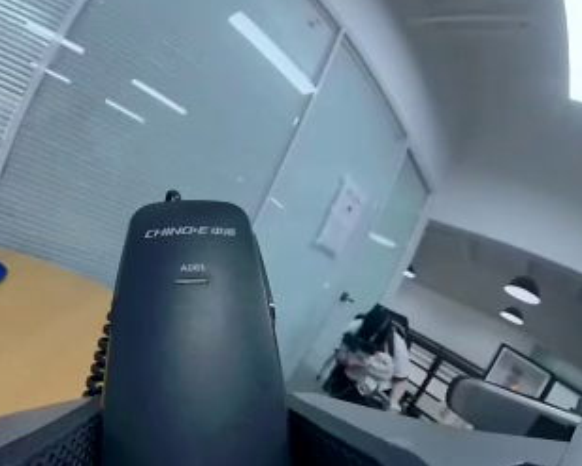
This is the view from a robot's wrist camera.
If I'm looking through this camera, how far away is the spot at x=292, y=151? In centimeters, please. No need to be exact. I'd estimate 144 centimetres.
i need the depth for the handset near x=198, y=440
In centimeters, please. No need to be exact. Its depth is about 7 centimetres.
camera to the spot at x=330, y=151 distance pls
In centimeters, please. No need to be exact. It's about 166 centimetres away.
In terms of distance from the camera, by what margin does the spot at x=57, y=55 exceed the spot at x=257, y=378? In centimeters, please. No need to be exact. Just about 52 centimetres.
